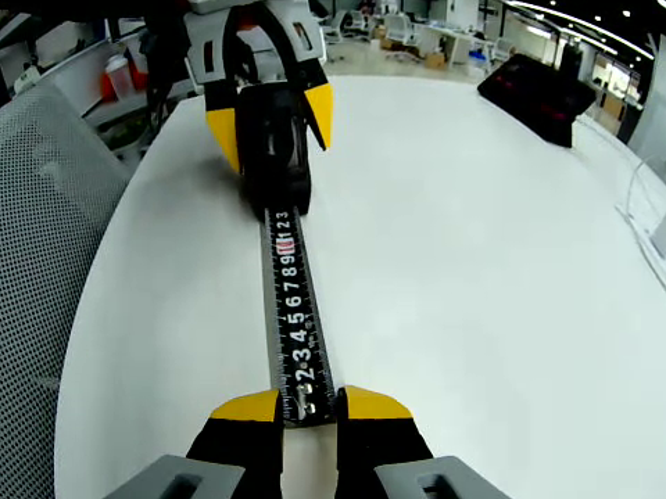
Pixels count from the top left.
Question: Depth of point (289, 352) from the viewer?
A) 133 millimetres
B) 213 millimetres
Answer: A

Question: From point (172, 90), how far is point (136, 216)?
A) 7284 millimetres
B) 1013 millimetres
C) 1955 millimetres
D) 3774 millimetres
Answer: B

Question: How far apart, point to point, are point (451, 265) and point (289, 352)?
A) 113 millimetres
B) 56 millimetres
Answer: A

Question: Camera distance of point (179, 433)?
A) 104 millimetres
B) 171 millimetres
Answer: A

Question: Which is farther out, point (136, 216) or point (376, 305)?
A) point (376, 305)
B) point (136, 216)
Answer: B

Question: How far apart, point to point, are point (376, 305) and point (179, 433)?
A) 122 millimetres
B) 57 millimetres
C) 83 millimetres
D) 39 millimetres
Answer: A

Question: Find which of point (172, 90) and point (451, 265) lies farther from the camera.
A) point (451, 265)
B) point (172, 90)
Answer: B

